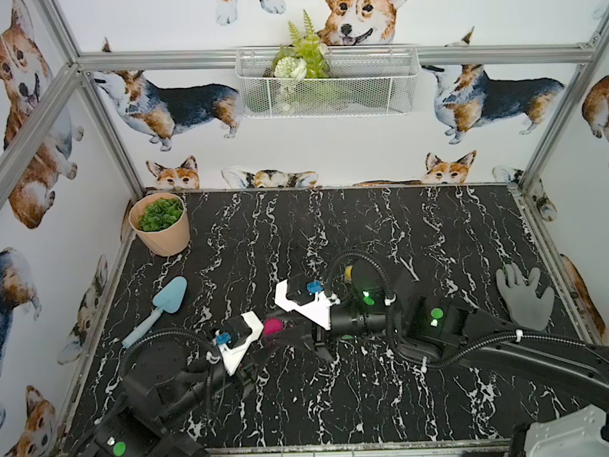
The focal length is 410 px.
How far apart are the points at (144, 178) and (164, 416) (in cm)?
86.6
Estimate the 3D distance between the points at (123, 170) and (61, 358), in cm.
52.6
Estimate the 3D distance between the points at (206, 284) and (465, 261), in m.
0.67
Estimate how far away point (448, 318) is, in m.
0.53
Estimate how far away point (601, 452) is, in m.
0.52
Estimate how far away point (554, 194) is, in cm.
119.8
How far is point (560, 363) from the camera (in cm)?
45.5
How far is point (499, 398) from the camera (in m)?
0.85
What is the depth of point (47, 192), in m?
0.84
